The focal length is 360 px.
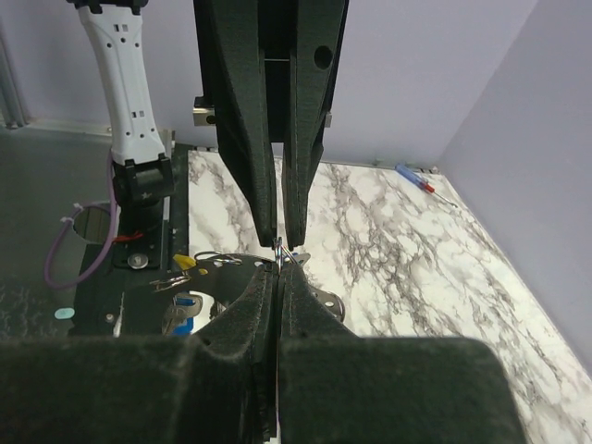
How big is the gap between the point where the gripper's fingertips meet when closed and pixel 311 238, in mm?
568

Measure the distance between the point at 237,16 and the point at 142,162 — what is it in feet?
1.393

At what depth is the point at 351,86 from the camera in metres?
0.837

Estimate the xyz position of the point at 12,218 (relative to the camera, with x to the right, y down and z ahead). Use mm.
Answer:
(-454, -9, 567)

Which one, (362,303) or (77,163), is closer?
(362,303)

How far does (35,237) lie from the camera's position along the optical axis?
0.556m

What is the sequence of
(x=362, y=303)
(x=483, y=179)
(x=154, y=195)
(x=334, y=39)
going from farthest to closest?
(x=483, y=179) > (x=362, y=303) > (x=154, y=195) > (x=334, y=39)

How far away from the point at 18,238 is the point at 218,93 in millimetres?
559

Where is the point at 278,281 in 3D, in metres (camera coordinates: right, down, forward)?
(-0.006, 0.018, 0.118)

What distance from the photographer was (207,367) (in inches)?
1.63

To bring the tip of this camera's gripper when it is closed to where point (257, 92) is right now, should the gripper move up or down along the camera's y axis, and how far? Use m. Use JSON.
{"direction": "up", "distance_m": 0.074}

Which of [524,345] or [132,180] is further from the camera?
[524,345]

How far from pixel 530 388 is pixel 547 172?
0.439 m

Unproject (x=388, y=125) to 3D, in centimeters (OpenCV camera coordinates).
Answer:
(23.2, -25.8, 94.1)

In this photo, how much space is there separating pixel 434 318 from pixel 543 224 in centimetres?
34.5

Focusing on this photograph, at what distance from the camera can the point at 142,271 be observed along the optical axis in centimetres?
56.7

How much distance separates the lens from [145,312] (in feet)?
1.713

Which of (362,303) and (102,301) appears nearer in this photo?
(102,301)

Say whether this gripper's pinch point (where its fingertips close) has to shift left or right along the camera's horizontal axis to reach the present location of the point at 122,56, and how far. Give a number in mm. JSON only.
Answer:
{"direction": "left", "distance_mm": 216}

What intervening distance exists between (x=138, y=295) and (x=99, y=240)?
123 mm

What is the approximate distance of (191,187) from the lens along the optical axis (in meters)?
0.730

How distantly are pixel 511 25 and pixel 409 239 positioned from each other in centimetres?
53.7

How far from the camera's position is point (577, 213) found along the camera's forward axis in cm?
70.2

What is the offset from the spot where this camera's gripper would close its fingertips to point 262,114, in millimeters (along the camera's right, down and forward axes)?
(-10, -66, 3)

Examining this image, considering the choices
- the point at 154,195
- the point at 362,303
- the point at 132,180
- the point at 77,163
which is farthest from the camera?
the point at 77,163

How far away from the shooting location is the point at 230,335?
0.076 m

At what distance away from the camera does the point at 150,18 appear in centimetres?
65.5
